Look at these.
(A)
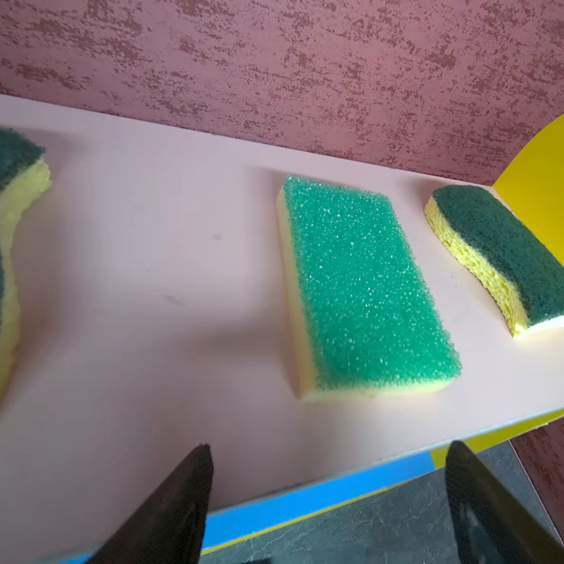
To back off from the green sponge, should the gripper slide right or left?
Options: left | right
left
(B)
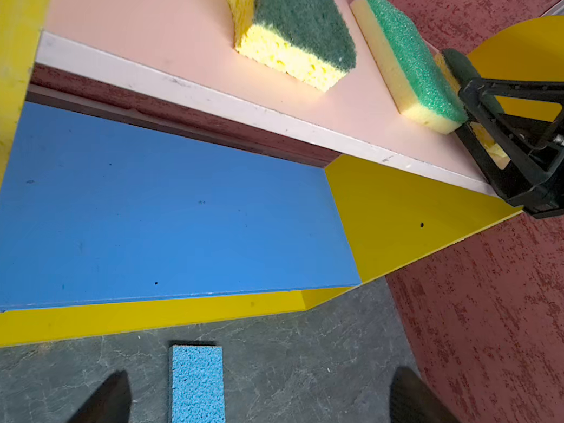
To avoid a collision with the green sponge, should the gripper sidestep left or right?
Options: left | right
left
